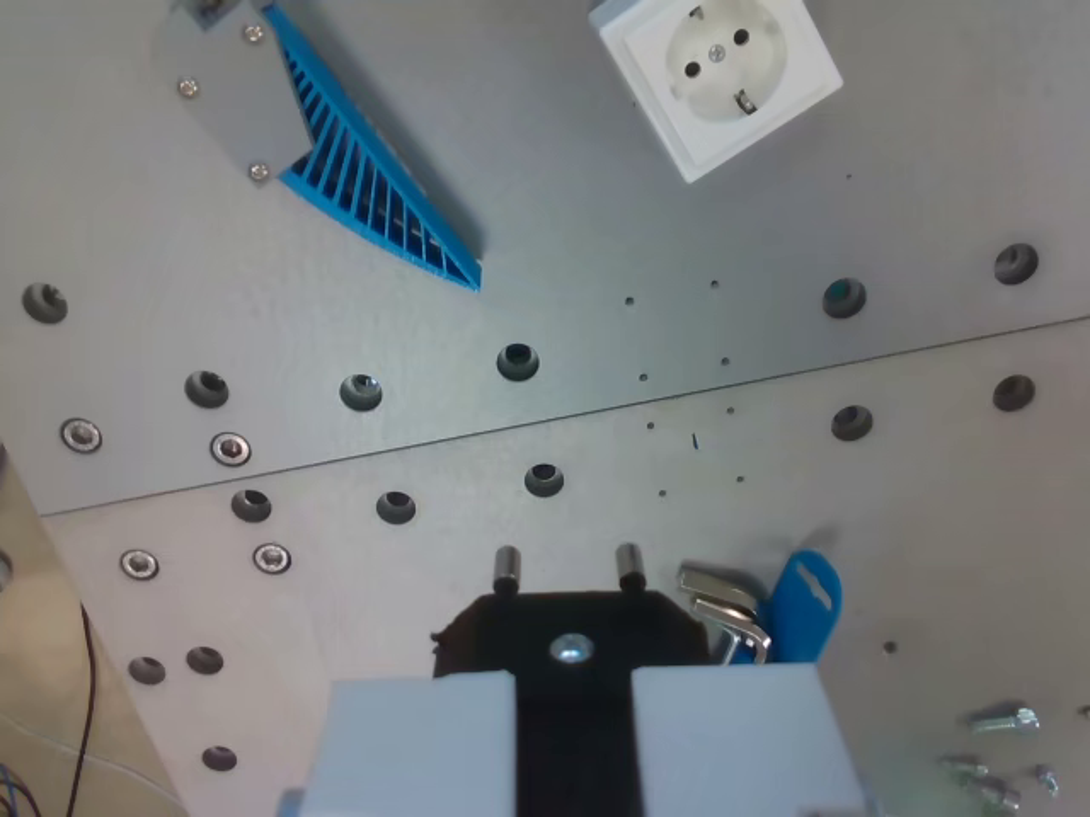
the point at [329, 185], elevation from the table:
2.4 centimetres
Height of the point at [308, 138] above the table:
3.8 centimetres
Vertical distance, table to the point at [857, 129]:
0.0 centimetres
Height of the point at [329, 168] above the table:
3.1 centimetres
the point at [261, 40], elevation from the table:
3.8 centimetres
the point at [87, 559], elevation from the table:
0.0 centimetres
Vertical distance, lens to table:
40.9 centimetres
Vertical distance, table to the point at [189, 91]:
4.1 centimetres
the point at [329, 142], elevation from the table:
2.6 centimetres
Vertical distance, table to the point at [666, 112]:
4.9 centimetres
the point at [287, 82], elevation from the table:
3.8 centimetres
